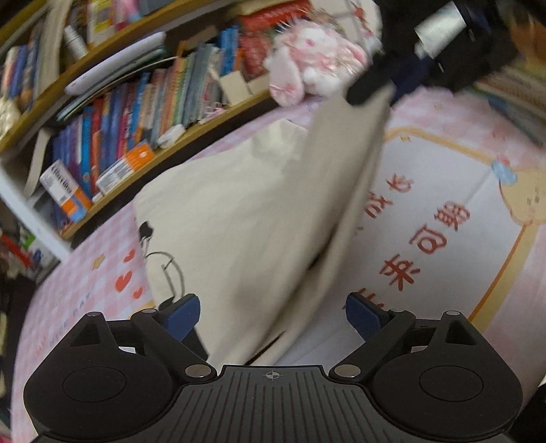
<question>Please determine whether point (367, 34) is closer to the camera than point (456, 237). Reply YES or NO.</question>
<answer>NO</answer>
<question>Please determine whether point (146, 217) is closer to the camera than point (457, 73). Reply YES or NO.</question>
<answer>NO</answer>
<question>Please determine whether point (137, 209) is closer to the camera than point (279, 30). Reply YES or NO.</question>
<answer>YES</answer>
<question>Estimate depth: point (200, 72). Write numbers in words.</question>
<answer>forty-eight centimetres</answer>
